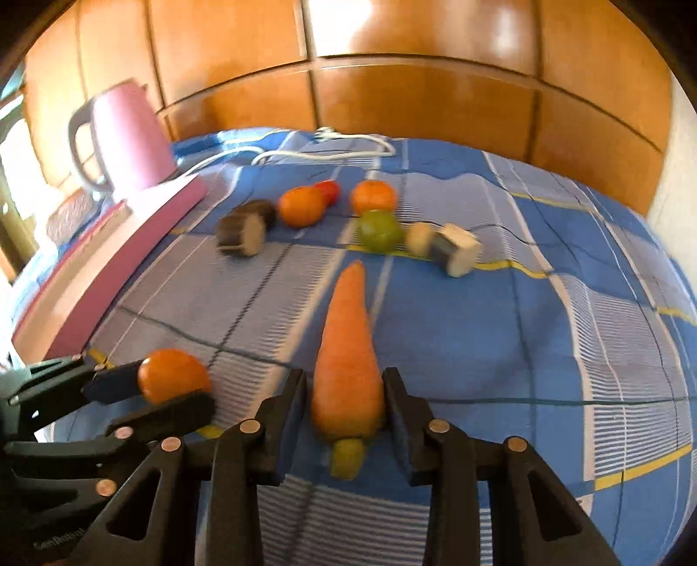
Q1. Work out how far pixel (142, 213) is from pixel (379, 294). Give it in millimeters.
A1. They're about 377 millimeters apart.

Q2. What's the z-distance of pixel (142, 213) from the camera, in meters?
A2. Estimated at 0.305 meters.

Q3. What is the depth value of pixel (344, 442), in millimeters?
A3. About 89 millimeters from the camera.

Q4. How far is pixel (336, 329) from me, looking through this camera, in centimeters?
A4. It's 12.5 centimeters away.

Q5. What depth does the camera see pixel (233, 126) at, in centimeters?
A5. About 43.5 centimeters from the camera.

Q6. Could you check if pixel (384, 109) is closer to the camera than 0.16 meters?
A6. Nope

